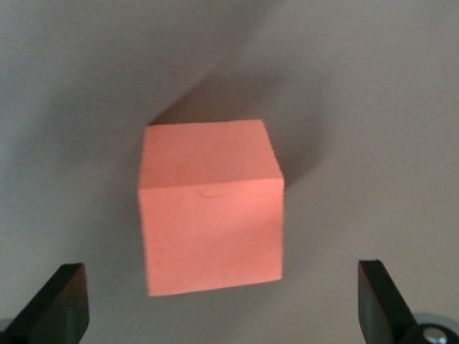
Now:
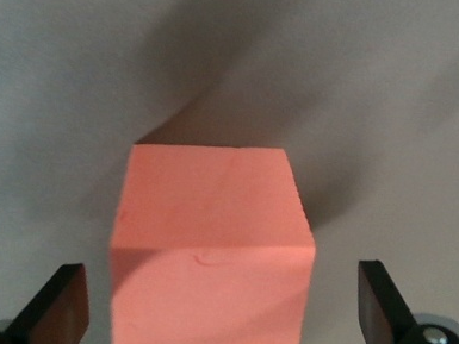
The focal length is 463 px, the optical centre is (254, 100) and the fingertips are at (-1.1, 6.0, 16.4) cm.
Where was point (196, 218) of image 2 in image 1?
[198, 169]
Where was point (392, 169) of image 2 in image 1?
[348, 128]
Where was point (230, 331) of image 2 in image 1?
[230, 247]
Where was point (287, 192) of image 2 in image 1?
[264, 146]
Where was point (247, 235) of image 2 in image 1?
[235, 174]
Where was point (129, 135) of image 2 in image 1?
[143, 119]
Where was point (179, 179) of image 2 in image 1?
[184, 146]
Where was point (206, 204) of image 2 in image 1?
[205, 158]
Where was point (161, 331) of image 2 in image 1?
[181, 252]
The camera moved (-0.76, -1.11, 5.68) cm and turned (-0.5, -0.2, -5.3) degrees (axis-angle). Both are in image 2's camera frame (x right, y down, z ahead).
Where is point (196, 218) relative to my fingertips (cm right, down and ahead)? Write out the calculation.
Match in image 1: (198, 169)
Lens distortion: small
Corrected for the turn = (198, 169) rotated by (0.5, 0.2, 5.3) degrees = (194, 159)
Parallax in y = 159 - 218 = -59 px
Pixels from centre = 159 - 100 = 59 px
Depth = (focal length × move down - pixels from centre × move ahead) / parallax = (463 × (-1.11) - 59 × 5.68) / (-59) = (-513.93 - 335.12) / (-59) = -849.05 / (-59) = 14.4 cm
Right of the camera = (x - centre x) × depth / focal length = (196 - 254) × 14.4 / 463 = -1.8 cm
Down from the camera = (y - centre y) × depth / focal length = (218 - 100) × 14.4 / 463 = 3.7 cm
Offset = (right, down, depth) - fingertips = (-1.8, 3.7, 14.4) - (-1.1, 6.0, 16.4) = (-0.7, -2.3, -2.0) cm
Between the fingers? no
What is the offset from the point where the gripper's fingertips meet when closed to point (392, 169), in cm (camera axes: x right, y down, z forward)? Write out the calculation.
Match in image 1: (348, 128)
Lens distortion: small
Corrected for the turn = (348, 128) rotated by (0.5, 0.2, 5.3) degrees = (347, 133)
Parallax in x = 347 - 392 = -45 px
Pixels from centre = 347 - 254 = 93 px
Depth = (focal length × move right - pixels from centre × move ahead) / parallax = (463 × (-0.76) - 93 × 5.68) / (-45) = (-351.88 - 528.24) / (-45) = -880.12 / (-45) = 19.6 cm
Right of the camera = (x - centre x) × depth / focal length = (392 - 254) × 19.6 / 463 = 5.8 cm
Down from the camera = (y - centre y) × depth / focal length = (169 - 100) × 19.6 / 463 = 2.9 cm
Offset = (right, down, depth) - fingertips = (5.8, 2.9, 19.6) - (-1.1, 6.0, 16.4) = (6.9, -3.1, 3.2) cm
Between the fingers? no
